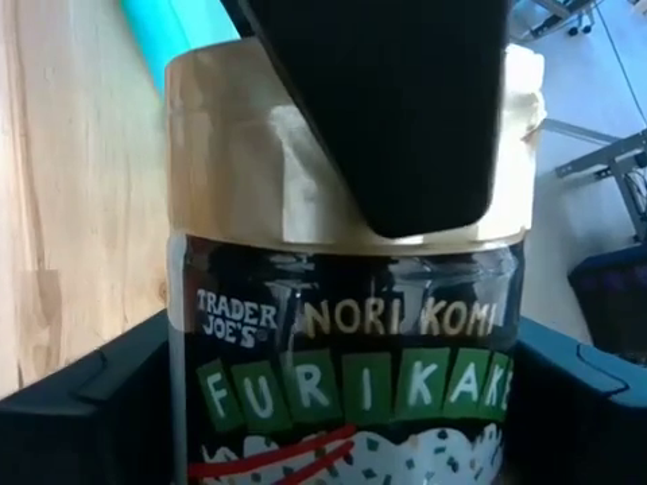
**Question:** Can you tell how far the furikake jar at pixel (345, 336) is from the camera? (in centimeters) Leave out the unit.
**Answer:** 5.8

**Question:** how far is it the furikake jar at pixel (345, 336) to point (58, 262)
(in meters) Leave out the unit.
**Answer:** 0.250

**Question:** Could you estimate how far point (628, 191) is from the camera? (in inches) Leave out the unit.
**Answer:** 104.6

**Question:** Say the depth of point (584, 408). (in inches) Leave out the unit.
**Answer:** 2.7

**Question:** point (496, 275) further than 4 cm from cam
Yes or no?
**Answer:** yes

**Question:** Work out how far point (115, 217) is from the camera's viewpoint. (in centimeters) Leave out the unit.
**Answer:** 27.8

